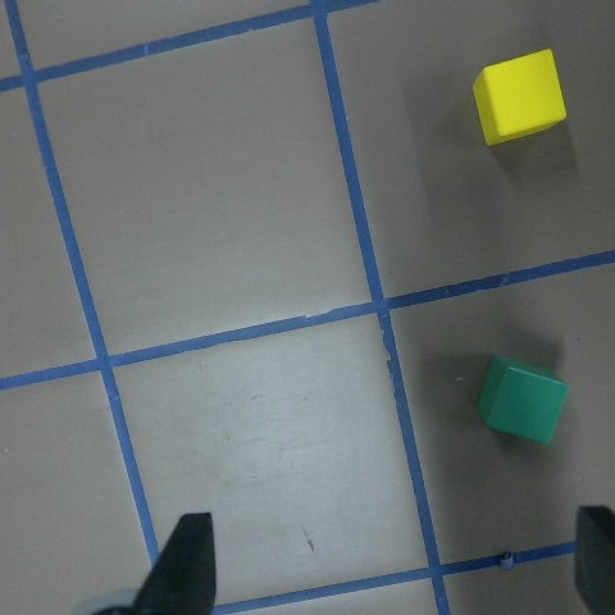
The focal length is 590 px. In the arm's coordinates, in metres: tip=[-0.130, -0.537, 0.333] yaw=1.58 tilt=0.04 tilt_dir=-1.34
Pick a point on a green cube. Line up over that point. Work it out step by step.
Green cube: pixel (524, 396)
Where the gripper would land: (376, 332)
Gap right in the picture ≈ 0.112 m
Gap up in the picture ≈ -0.043 m
Picture right, in the arm's axes = (cos(yaw), sin(yaw)) = (cos(1.58), sin(1.58)) = (-0.009, 1.000)
Picture up, in the arm's axes = (-sin(yaw), cos(yaw)) = (-1.000, -0.009)
Move = gap right · picture right + gap up · picture up = 0.112 · (-0.009, 1.000) + (-0.043) · (-1.000, -0.009) = (0.042, 0.112) m
Goal = tip + move = (-0.130, -0.537) + (0.042, 0.112) = (-0.088, -0.425) m
Length of the move = √(0.042² + 0.112²) = 0.120 m
Lined up before moving (within 0.02 m)? 0.120 ≥ 0.02, so no
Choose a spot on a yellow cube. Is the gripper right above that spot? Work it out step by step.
Yellow cube: pixel (518, 95)
Where the gripper would land: (376, 332)
Gap right in the picture ≈ 0.101 m
Gap up in the picture ≈ 0.177 m
Picture right, in the arm's axes = (cos(yaw), sin(yaw)) = (cos(1.58), sin(1.58)) = (-0.009, 1.000)
Picture up, in the arm's axes = (-sin(yaw), cos(yaw)) = (-1.000, -0.009)
Move = gap right · picture right + gap up · picture up = 0.101 · (-0.009, 1.000) + 0.177 · (-1.000, -0.009) = (-0.178, 0.099) m
Goal = tip + move = (-0.130, -0.537) + (-0.178, 0.099) = (-0.308, -0.438) m
Length of the move = √((-0.178)² + 0.099²) = 0.204 m
Lined up (within 0.02 m)? 0.204 ≥ 0.02, so no
